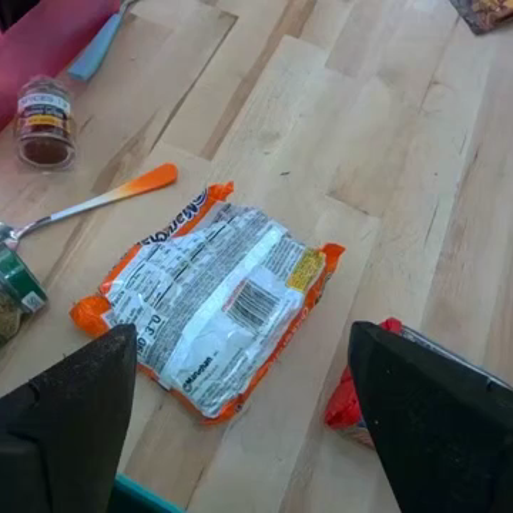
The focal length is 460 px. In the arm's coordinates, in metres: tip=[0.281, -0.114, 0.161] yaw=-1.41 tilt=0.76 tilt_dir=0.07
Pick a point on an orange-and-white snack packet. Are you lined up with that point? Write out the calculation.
Orange-and-white snack packet: at (217, 284)
Where the gripper would land if it went straight down: (200, 408)
Offset right in the picture ~ 0.009 m
Offset up in the picture ~ 0.067 m
Picture right, in the arm's axes = (cos(yaw), sin(yaw)) = (cos(-1.41), sin(-1.41)) = (0.160, -0.987)
Picture up, in the arm's axes = (-sin(yaw), cos(yaw)) = (0.987, 0.160)
Move = offset right * picture right + offset up * picture up = 0.009 * (0.160, -0.987) + 0.067 * (0.987, 0.160) = (0.068, 0.002) m
New position = tip + move = (0.281, -0.114) + (0.068, 0.002) = (0.349, -0.112) m
Length of the move = sqrt(0.068**2 + 0.002**2) = 0.068 m
Lined up (within 0.02 m)? 0.068 >= 0.02, so no
